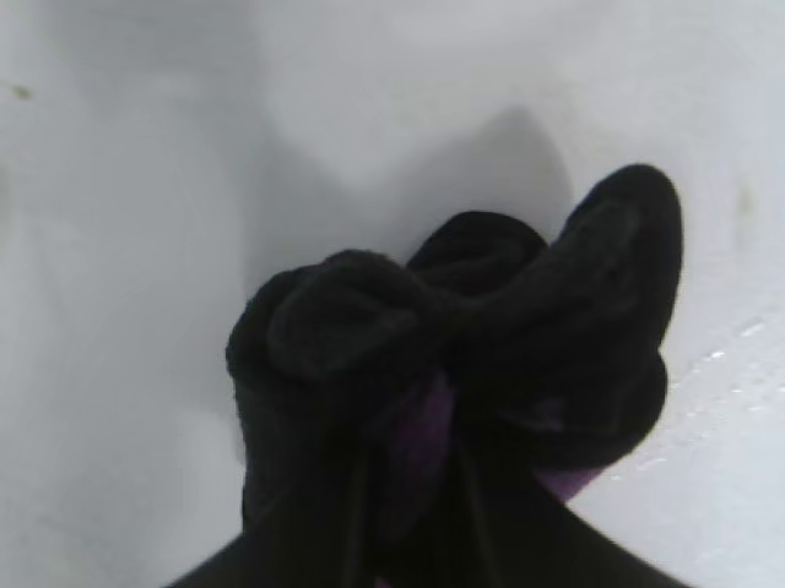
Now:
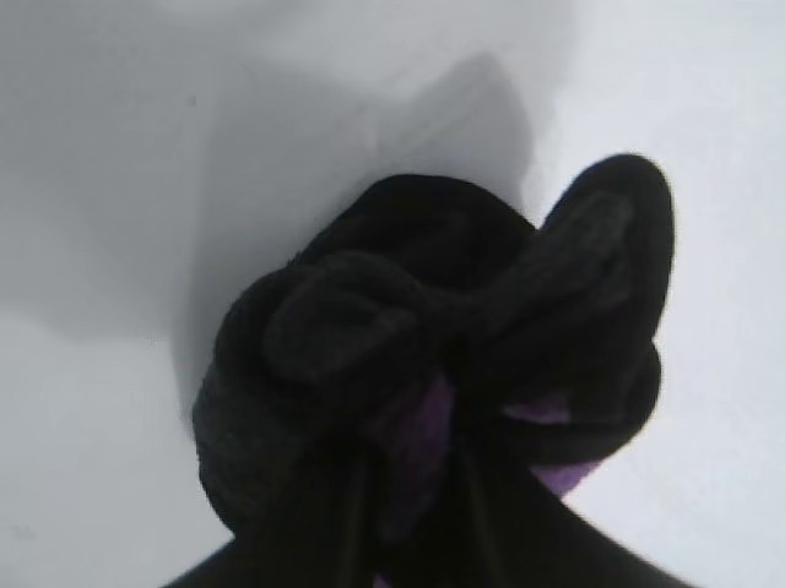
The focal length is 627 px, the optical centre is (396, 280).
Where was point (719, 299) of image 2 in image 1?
out of view
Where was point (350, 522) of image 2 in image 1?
on the gripper
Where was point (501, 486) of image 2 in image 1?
on the gripper
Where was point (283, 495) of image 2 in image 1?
on the gripper
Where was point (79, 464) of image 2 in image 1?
out of view
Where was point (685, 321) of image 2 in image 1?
out of view
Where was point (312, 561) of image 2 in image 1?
on the gripper
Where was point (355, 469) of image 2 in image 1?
on the gripper
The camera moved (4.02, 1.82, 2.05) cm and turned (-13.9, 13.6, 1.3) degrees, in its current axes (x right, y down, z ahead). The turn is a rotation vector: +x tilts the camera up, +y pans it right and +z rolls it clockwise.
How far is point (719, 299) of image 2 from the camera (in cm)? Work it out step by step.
In image 1: out of view, so can't triangulate
Depth by eye ≈ 18.3 cm
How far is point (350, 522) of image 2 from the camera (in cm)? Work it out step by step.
In image 1: it moves with the camera, so can't triangulate
Depth by eye ≈ 7.7 cm
